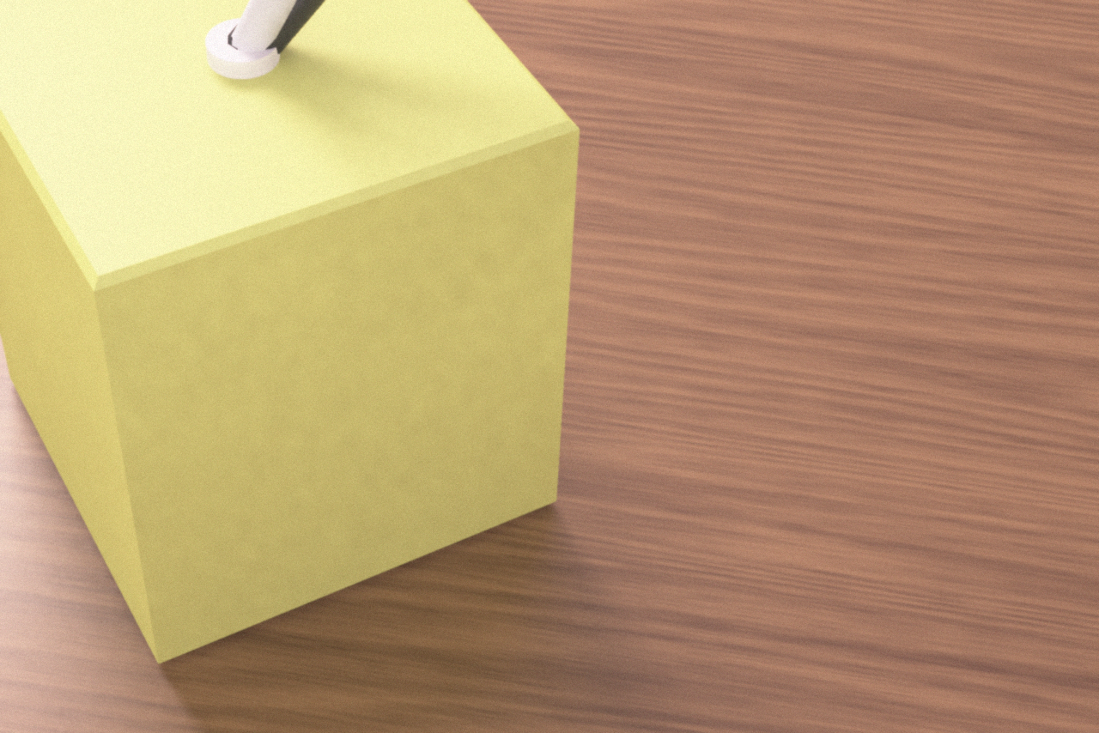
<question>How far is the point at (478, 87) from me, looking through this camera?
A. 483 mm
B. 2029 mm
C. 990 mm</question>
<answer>A</answer>
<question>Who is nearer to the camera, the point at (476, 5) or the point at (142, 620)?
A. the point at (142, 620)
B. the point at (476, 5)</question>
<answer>A</answer>
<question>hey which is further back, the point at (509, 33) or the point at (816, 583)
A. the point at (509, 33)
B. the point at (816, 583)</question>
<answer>A</answer>
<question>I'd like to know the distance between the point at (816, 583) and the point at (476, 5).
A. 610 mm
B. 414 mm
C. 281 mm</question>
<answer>C</answer>
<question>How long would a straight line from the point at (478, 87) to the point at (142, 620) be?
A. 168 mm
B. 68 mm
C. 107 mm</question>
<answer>A</answer>
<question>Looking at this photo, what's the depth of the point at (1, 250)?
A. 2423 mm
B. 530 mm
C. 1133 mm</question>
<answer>B</answer>
